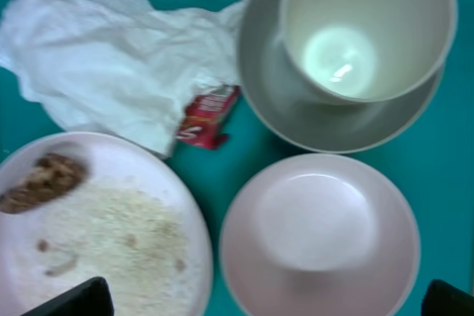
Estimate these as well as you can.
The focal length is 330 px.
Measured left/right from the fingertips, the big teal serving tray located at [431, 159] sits 11.9 centimetres right.
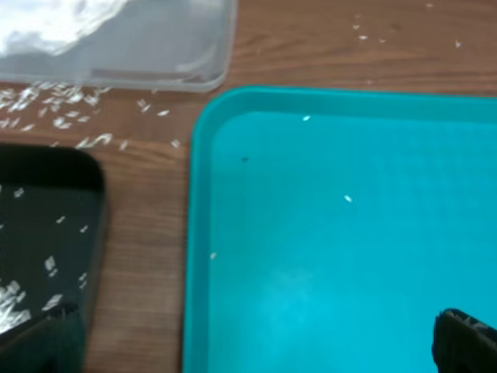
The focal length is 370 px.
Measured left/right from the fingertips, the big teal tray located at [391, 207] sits 9.5 centimetres right.
